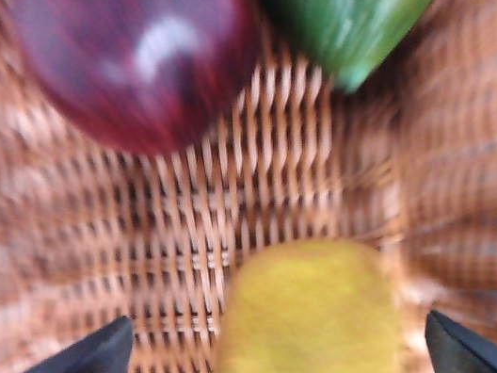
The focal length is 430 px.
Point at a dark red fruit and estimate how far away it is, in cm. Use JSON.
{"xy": [134, 67], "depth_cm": 9.6}
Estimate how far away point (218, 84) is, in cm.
10.9
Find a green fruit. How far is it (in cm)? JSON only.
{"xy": [349, 28], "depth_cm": 10.7}
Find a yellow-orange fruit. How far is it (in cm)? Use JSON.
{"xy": [312, 346], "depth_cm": 10.7}
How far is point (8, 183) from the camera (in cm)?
14.4
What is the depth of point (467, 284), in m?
0.13
